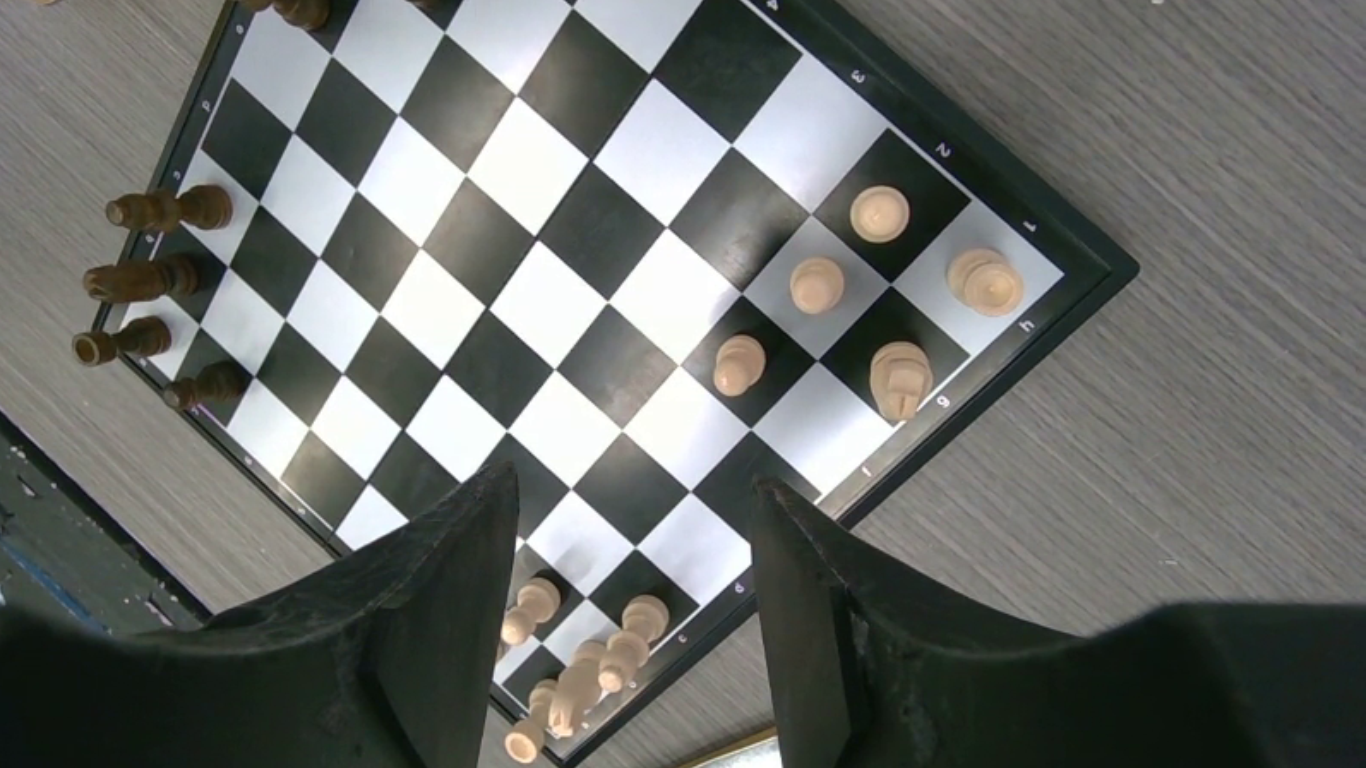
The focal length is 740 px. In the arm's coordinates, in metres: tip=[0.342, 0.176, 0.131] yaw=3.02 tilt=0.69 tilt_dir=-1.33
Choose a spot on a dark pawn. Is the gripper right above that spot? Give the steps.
Dark pawn: at (141, 340)
Going straight down, the gripper lands at: (720, 382)
Gap right in the image ~ -0.238 m
Gap up in the image ~ 0.003 m
Image right, in the arm's axes = (cos(yaw), sin(yaw)) = (cos(3.02), sin(3.02)) = (-0.993, 0.121)
Image up, in the arm's axes = (-sin(yaw), cos(yaw)) = (-0.121, -0.993)
Move = gap right * image right + gap up * image up = -0.238 * (-0.993, 0.121) + 0.003 * (-0.121, -0.993) = (0.236, -0.032) m
Goal = tip + move = (0.342, 0.176) + (0.236, -0.032) = (0.578, 0.144) m
Length of the move = sqrt(0.236**2 + (-0.032)**2) = 0.238 m
Lined up (within 0.02 m)? 0.238 >= 0.02, so no
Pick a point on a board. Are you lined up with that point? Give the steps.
Board: at (540, 174)
Going straight down, the gripper lands at: (720, 382)
Gap right in the image ~ -0.061 m
Gap up in the image ~ 0.066 m
Image right, in the arm's axes = (cos(yaw), sin(yaw)) = (cos(3.02), sin(3.02)) = (-0.993, 0.121)
Image up, in the arm's axes = (-sin(yaw), cos(yaw)) = (-0.121, -0.993)
Move = gap right * image right + gap up * image up = -0.061 * (-0.993, 0.121) + 0.066 * (-0.121, -0.993) = (0.053, -0.073) m
Goal = tip + move = (0.342, 0.176) + (0.053, -0.073) = (0.395, 0.103) m
Length of the move = sqrt(0.053**2 + (-0.073)**2) = 0.090 m
Lined up (within 0.02 m)? 0.090 >= 0.02, so no
